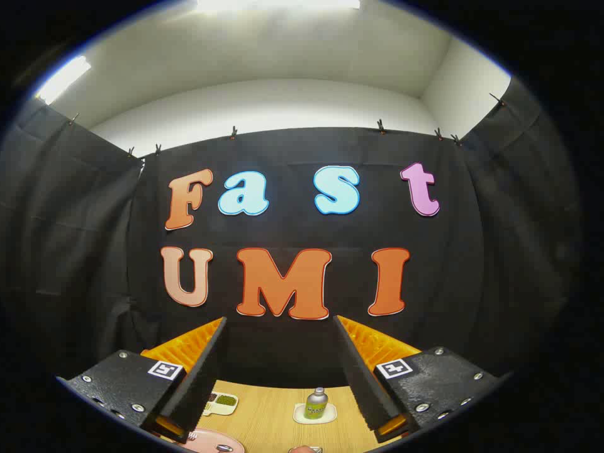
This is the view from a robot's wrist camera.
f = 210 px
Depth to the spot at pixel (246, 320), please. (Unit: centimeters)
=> I'd estimate 71.9 cm.
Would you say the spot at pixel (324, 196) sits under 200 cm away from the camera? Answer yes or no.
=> Yes
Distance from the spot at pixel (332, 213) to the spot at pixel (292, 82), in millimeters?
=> That's roughly 1202 mm.
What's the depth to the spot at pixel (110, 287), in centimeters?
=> Maybe 65.4 cm.
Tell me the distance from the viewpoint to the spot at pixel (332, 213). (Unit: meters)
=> Somewhere near 0.774 m.
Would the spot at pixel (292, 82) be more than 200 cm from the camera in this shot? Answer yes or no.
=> No
